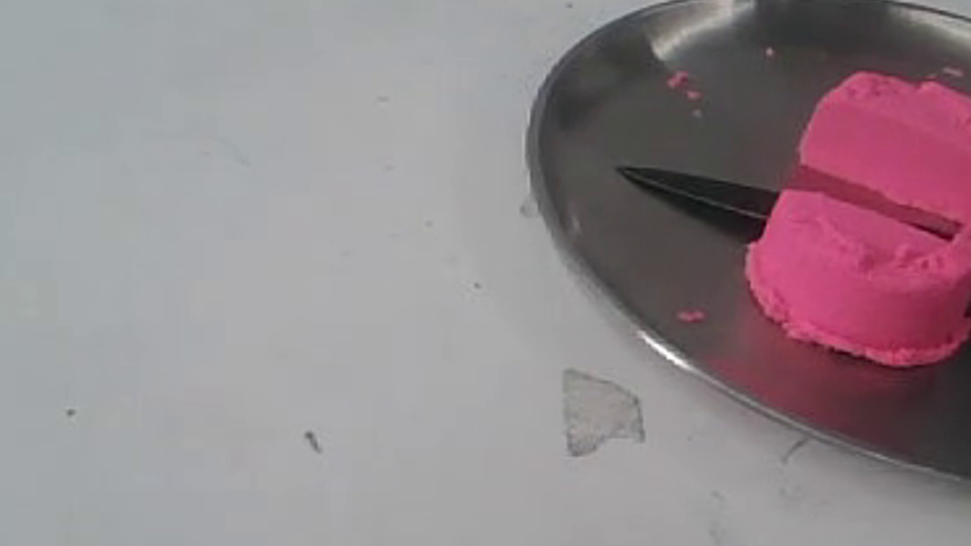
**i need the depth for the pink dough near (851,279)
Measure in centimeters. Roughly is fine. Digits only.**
35

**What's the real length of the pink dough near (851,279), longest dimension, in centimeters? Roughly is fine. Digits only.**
6

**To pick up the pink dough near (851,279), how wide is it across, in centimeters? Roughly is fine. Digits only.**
4

